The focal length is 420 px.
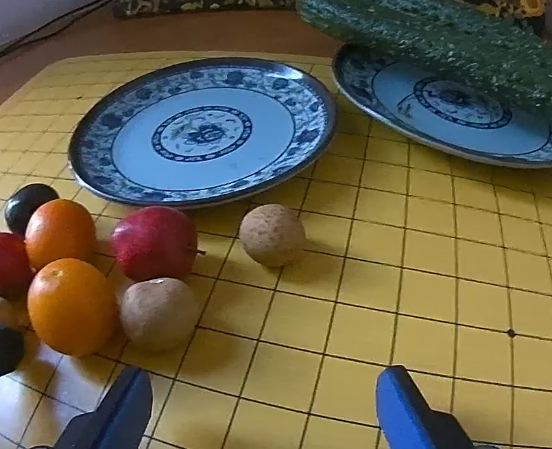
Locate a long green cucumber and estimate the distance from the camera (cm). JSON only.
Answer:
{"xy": [485, 67], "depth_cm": 19.6}

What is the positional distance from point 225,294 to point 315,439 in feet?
0.201

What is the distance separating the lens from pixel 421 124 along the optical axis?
21.4 centimetres

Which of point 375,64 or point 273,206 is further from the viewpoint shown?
point 375,64

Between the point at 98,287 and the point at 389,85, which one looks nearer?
the point at 98,287

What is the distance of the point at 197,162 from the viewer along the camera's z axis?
19.8 cm

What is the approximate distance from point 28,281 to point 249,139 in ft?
0.407

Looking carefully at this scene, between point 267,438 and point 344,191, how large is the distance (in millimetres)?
111

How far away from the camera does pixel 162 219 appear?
0.140 metres

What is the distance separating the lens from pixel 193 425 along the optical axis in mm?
116

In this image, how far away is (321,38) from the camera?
0.326 metres

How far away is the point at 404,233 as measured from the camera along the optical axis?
0.167 m

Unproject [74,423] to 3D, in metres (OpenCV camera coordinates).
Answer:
(-0.044, 0.042, 0.077)

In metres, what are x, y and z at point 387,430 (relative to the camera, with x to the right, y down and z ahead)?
(0.029, 0.052, 0.096)

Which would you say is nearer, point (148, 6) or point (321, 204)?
point (321, 204)

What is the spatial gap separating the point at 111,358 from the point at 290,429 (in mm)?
65

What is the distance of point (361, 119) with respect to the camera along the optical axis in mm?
228

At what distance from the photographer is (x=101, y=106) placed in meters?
0.226
